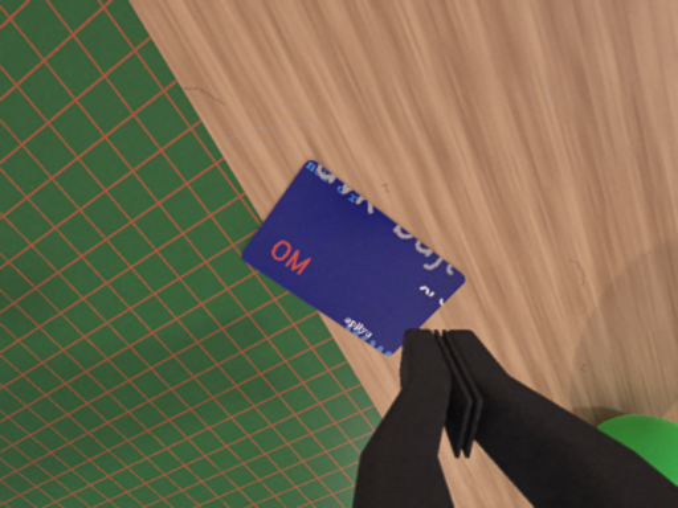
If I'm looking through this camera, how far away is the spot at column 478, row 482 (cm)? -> ~20.2 cm.
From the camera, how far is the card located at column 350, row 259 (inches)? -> ~6.0 in.
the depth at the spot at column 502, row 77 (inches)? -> ~5.0 in.
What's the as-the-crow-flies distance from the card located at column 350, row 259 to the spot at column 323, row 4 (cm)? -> ~9.4 cm.
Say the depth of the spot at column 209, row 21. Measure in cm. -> ~12.3 cm.
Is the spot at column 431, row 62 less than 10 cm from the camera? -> No.
